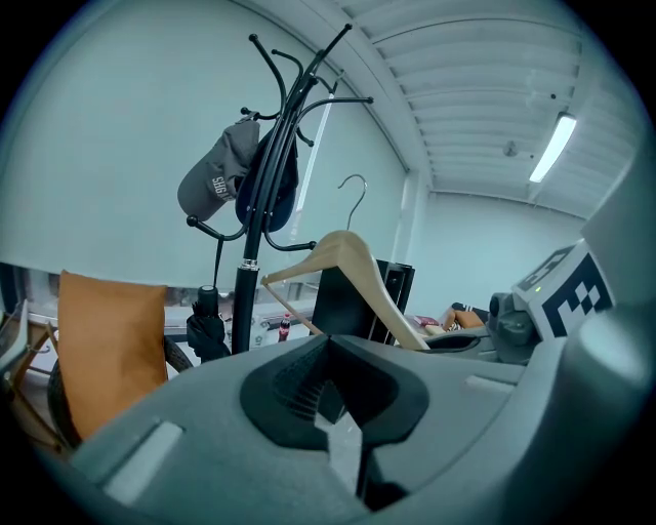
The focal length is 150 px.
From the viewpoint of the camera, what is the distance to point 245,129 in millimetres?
268

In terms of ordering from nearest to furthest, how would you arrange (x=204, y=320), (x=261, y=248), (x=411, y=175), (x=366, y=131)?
(x=204, y=320) → (x=261, y=248) → (x=366, y=131) → (x=411, y=175)

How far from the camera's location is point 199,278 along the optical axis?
59.7 centimetres

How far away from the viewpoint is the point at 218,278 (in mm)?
660

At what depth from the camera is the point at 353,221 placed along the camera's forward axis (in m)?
1.38

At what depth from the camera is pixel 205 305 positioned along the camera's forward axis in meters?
0.25

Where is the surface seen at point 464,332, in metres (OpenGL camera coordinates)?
(0.135, -0.072, -0.117)

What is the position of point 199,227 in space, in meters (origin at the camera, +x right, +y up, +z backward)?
(-0.229, 0.059, -0.223)

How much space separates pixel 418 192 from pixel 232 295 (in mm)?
2786

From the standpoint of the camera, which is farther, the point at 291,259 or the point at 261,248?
the point at 291,259

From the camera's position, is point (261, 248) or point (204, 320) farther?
point (261, 248)

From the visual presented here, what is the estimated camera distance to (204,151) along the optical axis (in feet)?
1.60

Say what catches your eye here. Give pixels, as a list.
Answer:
- hanger (355, 256)

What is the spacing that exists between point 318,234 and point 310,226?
0.321ft

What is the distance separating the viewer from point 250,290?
328mm

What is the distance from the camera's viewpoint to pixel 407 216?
2.20 m

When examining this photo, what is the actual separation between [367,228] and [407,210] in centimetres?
111.7

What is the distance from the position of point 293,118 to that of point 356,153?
45.44 inches
